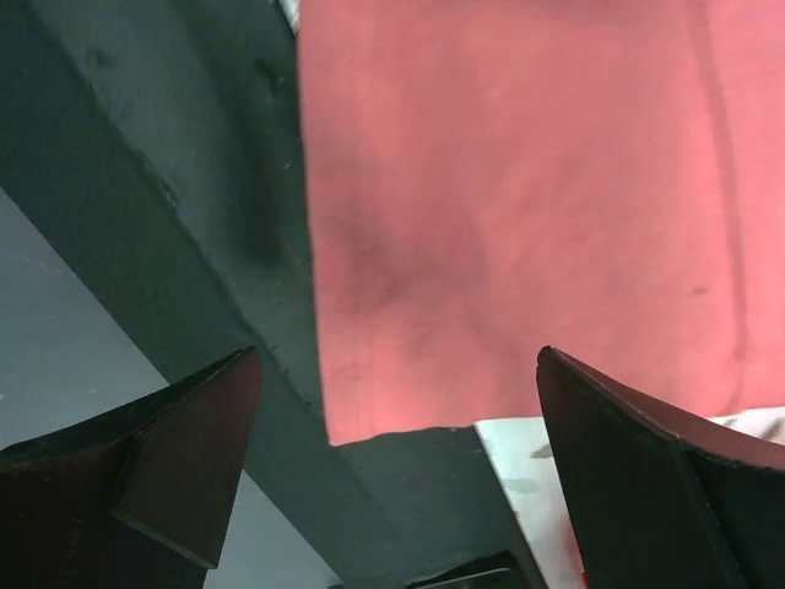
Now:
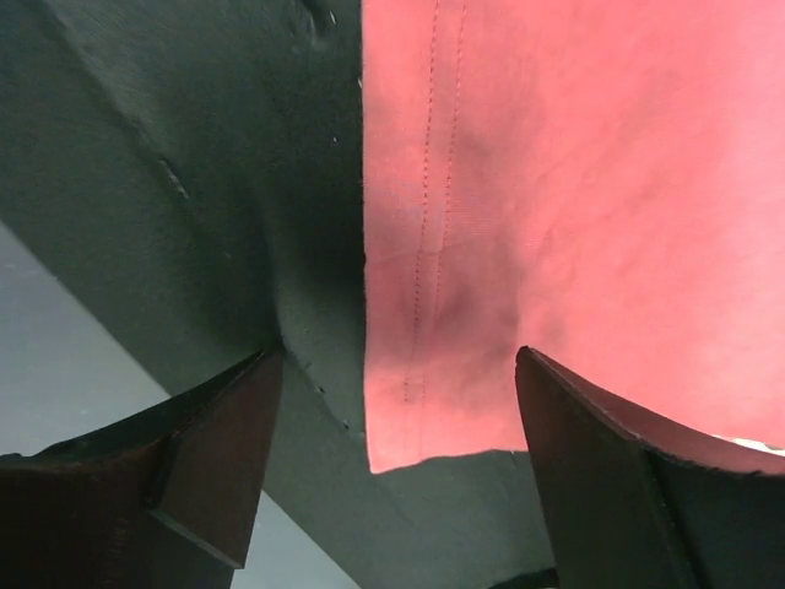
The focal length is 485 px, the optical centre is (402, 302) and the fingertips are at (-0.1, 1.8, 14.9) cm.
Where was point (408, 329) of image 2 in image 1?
[351, 315]
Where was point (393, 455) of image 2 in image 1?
[348, 430]
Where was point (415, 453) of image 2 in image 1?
[367, 428]
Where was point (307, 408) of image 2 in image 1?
[275, 386]
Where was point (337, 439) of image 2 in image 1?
[302, 416]
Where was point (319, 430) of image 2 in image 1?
[286, 407]
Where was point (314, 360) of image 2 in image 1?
[280, 342]
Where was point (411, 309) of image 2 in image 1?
[353, 298]
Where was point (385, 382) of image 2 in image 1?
[337, 361]
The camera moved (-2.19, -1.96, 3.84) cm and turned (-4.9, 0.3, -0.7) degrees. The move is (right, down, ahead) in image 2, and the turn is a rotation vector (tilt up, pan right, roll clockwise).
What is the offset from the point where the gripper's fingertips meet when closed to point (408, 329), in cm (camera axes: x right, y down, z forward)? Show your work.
Same point in image 1: (351, 315)
Lens distortion: small
Without the rotation = (351, 315) rotated by (4.9, -0.3, 0.7) degrees = (348, 273)
Parallax in x = 348 − 408 = -60 px
Pixels from centre = 348 − 402 = -54 px
Depth = (focal length × move right − pixels from centre × move ahead) / parallax = (485 × (-2.19) − (-54) × 3.84) / (-60) = (-1062.15 − (-207.36)) / (-60) = -854.79 / (-60) = 14.2 cm
Right of the camera = (x − centre x) × depth / focal length = (408 − 402) × 14.2 / 485 = 0.2 cm
Down from the camera = (y − centre y) × depth / focal length = (329 − 302) × 14.2 / 485 = 0.8 cm
Offset = (right, down, depth) − fingertips = (0.2, 0.8, 14.2) − (-0.1, 1.8, 14.9) = (0.3, -1.0, -0.7) cm
Between the fingers? maybe
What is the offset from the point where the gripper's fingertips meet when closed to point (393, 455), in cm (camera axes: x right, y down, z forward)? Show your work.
Same point in image 1: (348, 430)
Lens distortion: small
Without the rotation = (348, 430) rotated by (4.9, -0.3, 0.7) degrees = (345, 386)
Parallax in y = 386 − 455 = -69 px
Pixels from centre = 386 − 302 = 84 px
Depth = (focal length × move down − pixels from centre × move ahead) / parallax = (485 × (-1.96) − 84 × 3.84) / (-69) = (-950.6 − 322.56) / (-69) = -1273.16 / (-69) = 18.5 cm
Right of the camera = (x − centre x) × depth / focal length = (393 − 402) × 18.5 / 485 = -0.3 cm
Down from the camera = (y − centre y) × depth / focal length = (455 − 302) × 18.5 / 485 = 5.8 cm
Offset = (right, down, depth) − fingertips = (-0.3, 5.8, 18.5) − (-0.1, 1.8, 14.9) = (-0.2, 4.0, 3.6) cm
Between the fingers? no
